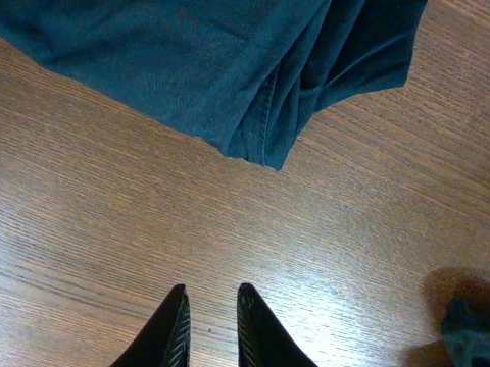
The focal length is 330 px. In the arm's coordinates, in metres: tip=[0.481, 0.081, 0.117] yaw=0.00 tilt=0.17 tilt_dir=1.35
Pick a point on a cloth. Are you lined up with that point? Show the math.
Cloth: pixel (228, 66)
Going straight down, the gripper lands at: (208, 180)
Gap right in the image: about 0.009 m
Gap up in the image: about 0.067 m
Image right, in the arm's axes = (cos(yaw), sin(yaw)) = (cos(0.00), sin(0.00)) = (1.000, 0.000)
Image up, in the arm's axes = (-sin(yaw), cos(yaw)) = (0.000, 1.000)
Move = gap right * image right + gap up * image up = 0.009 * (1.000, 0.000) + 0.067 * (0.000, 1.000) = (0.009, 0.067) m
Goal = tip + move = (0.481, 0.081) + (0.009, 0.067) = (0.490, 0.148) m
Distance to move = sqrt(0.009^2 + 0.067^2) = 0.068 m
Lined up (within 0.02 m)? 0.068 >= 0.02, so no
